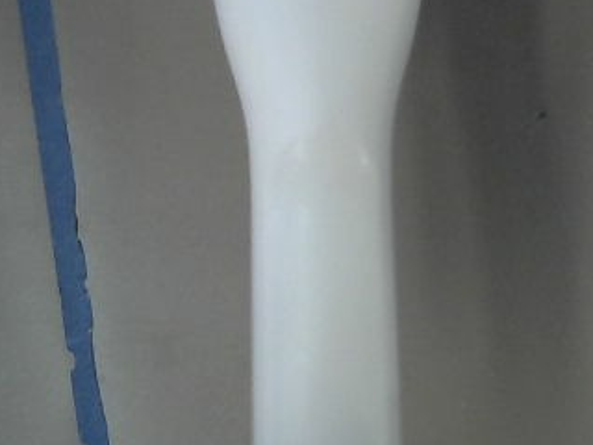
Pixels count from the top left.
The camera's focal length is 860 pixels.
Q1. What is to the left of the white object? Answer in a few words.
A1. A strip of blue tape

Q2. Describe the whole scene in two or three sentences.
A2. A smooth white object runs down the middle of the view, wider at the top and narrower below. Behind it is a plain grey-brown surface with a strip of blue, rough-edged tape on the left. The right side of the surface is darker, with a small dark speck near the upper right.

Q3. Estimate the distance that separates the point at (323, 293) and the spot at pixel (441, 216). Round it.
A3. 0.15 m

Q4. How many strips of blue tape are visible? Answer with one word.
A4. One

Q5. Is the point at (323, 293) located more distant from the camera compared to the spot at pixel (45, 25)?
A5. no

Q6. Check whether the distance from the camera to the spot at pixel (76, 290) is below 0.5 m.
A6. yes

